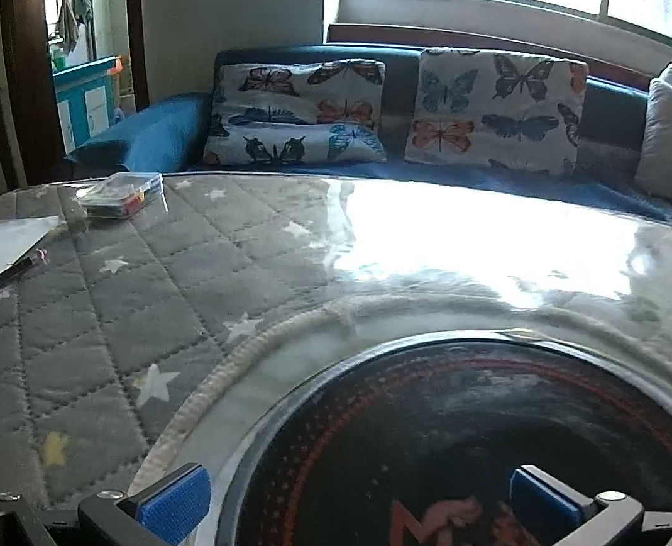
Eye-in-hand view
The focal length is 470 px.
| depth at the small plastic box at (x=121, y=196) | 38 cm |
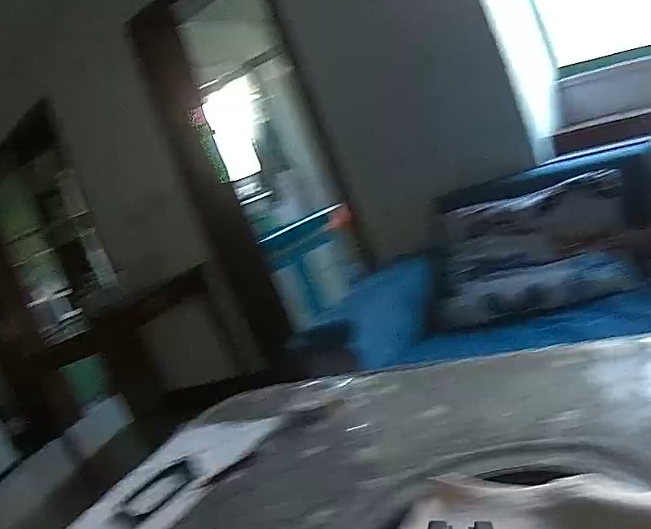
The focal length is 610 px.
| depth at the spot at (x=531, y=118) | 203 cm |
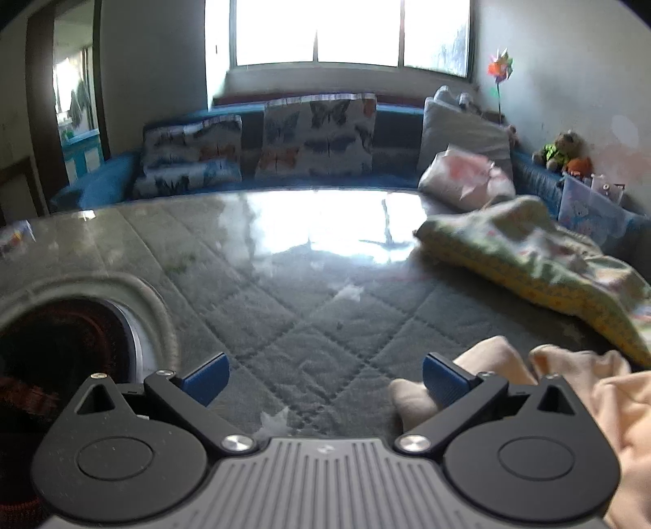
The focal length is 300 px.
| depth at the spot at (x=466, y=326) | 18 cm |
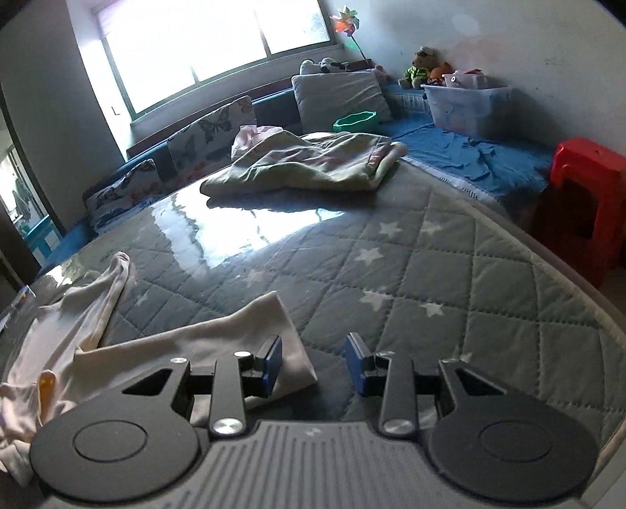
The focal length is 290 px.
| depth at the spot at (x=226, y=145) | 162 cm |
